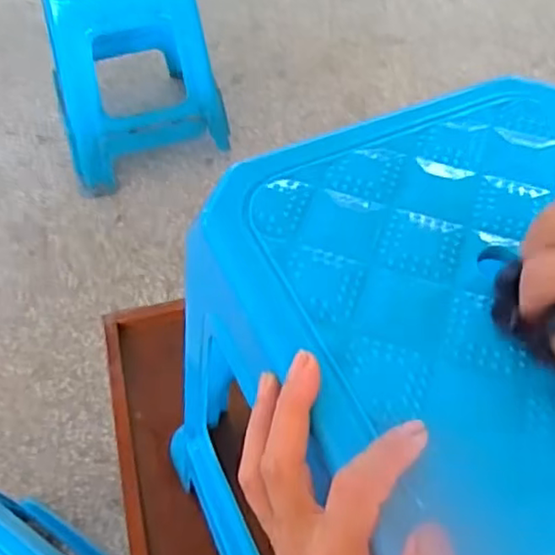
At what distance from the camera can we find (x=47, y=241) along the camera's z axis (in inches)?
60.06

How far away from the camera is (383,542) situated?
26.9 centimetres

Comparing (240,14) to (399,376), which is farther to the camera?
(240,14)

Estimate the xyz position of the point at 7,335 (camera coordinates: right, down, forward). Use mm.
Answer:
(-558, 121, 1373)

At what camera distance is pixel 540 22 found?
1994mm

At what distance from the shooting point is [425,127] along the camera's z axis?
409mm

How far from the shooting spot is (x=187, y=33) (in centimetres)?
140.4

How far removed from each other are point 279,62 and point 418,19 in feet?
1.549

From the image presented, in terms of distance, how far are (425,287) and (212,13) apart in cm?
188.5

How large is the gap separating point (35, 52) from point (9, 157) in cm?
43.4

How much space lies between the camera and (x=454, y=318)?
32.9 centimetres

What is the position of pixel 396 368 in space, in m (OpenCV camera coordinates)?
(0.057, 0.044, 0.310)

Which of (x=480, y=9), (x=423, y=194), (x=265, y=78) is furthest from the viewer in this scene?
(x=480, y=9)

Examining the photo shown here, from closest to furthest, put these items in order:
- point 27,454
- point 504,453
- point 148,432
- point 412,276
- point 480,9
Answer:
point 504,453
point 412,276
point 148,432
point 27,454
point 480,9

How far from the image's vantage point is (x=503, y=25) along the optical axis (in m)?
2.039

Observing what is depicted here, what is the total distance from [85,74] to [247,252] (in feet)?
3.931

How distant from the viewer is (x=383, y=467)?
269mm

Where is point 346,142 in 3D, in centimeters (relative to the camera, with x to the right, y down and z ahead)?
(4.2, -8.2, 39.7)

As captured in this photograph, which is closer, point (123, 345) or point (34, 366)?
point (123, 345)

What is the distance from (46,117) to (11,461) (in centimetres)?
97.8

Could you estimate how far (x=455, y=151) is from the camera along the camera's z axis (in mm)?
402

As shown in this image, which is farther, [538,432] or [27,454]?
[27,454]

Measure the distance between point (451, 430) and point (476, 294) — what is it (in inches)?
3.07
